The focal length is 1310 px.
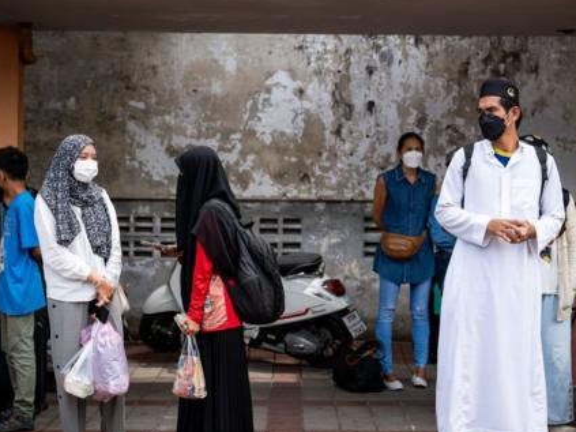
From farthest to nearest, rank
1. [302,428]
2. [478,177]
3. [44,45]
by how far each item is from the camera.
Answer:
[44,45]
[302,428]
[478,177]

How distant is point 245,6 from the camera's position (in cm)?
965

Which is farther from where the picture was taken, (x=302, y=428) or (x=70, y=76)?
(x=70, y=76)

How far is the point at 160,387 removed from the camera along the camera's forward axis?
10.5m

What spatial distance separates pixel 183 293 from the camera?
7327 mm

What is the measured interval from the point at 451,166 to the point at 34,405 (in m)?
3.63

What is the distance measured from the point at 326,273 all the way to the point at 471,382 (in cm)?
628

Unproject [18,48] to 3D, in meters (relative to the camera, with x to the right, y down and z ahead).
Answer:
(-2.21, -1.37, 10.84)

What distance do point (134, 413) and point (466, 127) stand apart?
530cm

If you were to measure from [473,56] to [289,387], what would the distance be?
4326 millimetres

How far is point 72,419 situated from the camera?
7533mm

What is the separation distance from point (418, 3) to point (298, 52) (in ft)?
12.1

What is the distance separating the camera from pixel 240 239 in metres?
7.13

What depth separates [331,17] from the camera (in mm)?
10106

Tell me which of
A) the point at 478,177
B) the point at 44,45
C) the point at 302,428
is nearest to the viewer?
the point at 478,177

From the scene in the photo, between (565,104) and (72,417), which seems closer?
(72,417)

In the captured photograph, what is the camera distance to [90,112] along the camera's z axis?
13.1 m

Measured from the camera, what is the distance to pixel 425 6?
957 cm

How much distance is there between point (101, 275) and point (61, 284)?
8.9 inches

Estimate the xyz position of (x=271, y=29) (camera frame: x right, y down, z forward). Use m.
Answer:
(-0.13, -1.54, 10.80)

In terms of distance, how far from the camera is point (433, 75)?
516 inches

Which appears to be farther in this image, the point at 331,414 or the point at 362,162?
the point at 362,162

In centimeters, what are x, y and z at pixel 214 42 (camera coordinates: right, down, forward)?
(-73, -172, 1308)
